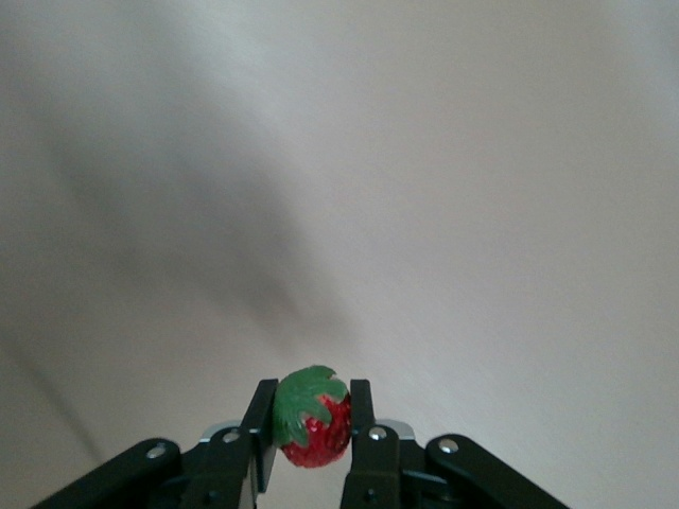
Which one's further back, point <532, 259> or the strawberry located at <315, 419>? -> point <532, 259>
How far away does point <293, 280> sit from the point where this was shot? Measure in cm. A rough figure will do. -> around 24 centimeters
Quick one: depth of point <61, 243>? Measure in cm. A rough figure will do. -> around 23 centimeters
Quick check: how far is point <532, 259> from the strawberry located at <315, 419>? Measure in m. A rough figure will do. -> around 0.18 meters
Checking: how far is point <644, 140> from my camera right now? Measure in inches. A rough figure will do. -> around 10 inches
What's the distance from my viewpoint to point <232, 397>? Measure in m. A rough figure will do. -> around 0.23 meters
